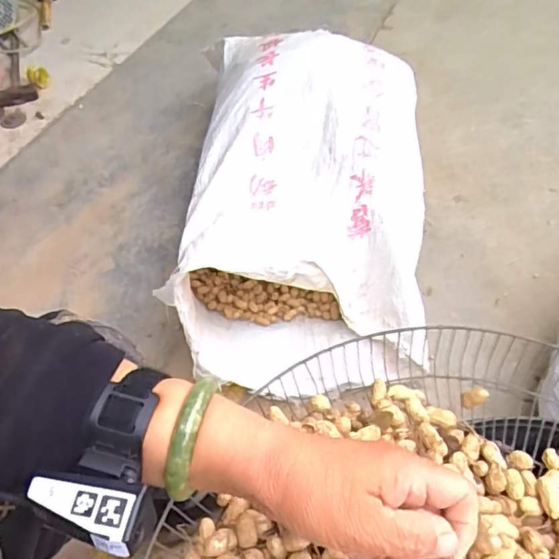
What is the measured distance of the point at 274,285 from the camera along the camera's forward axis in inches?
38.00

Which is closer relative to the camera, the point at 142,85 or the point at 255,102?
the point at 255,102

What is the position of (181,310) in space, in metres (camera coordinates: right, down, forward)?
(-0.148, 0.047, 0.783)

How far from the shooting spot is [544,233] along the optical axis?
110.0 centimetres

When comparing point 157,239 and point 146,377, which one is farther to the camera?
point 157,239

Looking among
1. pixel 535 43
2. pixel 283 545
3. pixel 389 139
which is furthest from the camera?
pixel 535 43

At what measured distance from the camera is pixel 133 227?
3.733ft

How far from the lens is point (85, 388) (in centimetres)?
30.0

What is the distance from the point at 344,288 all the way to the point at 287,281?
148 mm

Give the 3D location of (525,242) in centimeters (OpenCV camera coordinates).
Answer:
(51.8, -7.7, 108.3)

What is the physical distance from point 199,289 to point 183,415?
26.47 inches

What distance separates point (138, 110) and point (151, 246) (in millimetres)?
492

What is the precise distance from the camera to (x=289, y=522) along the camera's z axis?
28.0 cm

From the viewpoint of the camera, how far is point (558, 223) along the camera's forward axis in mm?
1112

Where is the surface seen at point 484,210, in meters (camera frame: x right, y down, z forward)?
(0.455, -0.152, 1.139)

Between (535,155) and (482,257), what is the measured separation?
0.36m

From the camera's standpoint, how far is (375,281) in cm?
92.9

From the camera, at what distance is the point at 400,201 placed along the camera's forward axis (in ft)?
3.24

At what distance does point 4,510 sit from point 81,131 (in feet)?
3.73

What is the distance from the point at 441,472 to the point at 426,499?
18 millimetres

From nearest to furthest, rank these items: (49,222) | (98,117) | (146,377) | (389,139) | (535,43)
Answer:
(146,377)
(389,139)
(49,222)
(98,117)
(535,43)

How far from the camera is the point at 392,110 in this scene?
106.1 cm

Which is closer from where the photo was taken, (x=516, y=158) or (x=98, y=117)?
(x=516, y=158)
